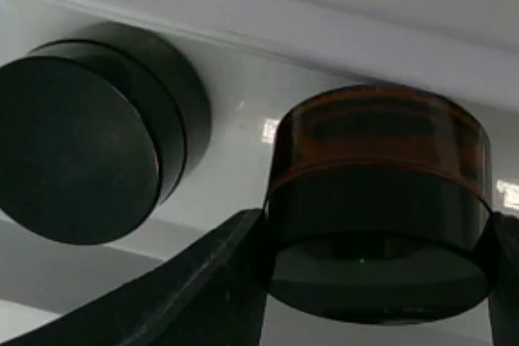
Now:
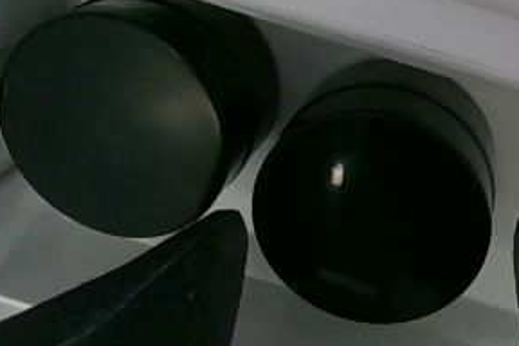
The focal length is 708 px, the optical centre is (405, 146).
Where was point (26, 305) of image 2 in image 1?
out of view
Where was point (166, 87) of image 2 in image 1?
moved
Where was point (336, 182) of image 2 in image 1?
moved
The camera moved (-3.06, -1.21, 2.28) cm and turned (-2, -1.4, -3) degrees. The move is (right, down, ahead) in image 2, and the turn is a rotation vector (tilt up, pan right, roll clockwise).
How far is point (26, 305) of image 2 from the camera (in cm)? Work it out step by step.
In image 1: out of view, so can't triangulate
Depth ≈ 15.1 cm
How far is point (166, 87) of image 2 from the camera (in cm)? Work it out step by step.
In image 1: it moved, so can't triangulate
Depth ≈ 12.5 cm
